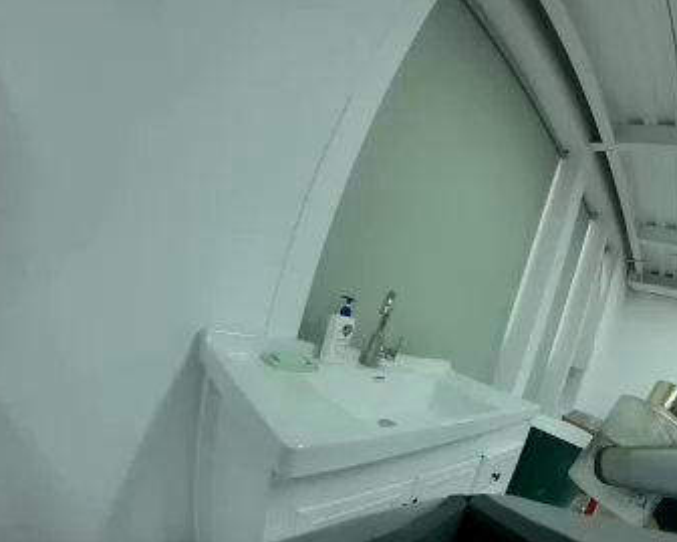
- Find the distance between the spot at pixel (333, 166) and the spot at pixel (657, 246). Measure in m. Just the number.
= 4.260
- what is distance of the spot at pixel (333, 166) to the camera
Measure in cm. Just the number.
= 95.0
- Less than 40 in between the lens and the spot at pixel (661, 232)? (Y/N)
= N
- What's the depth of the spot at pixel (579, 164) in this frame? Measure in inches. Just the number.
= 76.9
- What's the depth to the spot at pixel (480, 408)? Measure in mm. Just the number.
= 885
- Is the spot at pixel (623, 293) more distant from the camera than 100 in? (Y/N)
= Y
